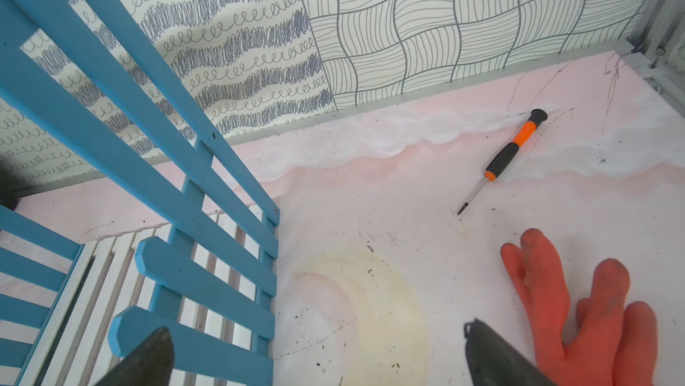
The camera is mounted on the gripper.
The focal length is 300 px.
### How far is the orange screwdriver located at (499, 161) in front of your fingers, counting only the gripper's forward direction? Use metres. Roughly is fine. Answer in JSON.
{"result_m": 0.21}

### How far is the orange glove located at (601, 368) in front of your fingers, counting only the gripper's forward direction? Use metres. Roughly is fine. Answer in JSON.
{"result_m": 0.05}

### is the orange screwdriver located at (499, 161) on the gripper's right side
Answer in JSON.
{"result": true}

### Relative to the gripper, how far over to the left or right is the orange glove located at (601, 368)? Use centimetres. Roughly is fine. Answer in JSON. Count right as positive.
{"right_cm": 17}

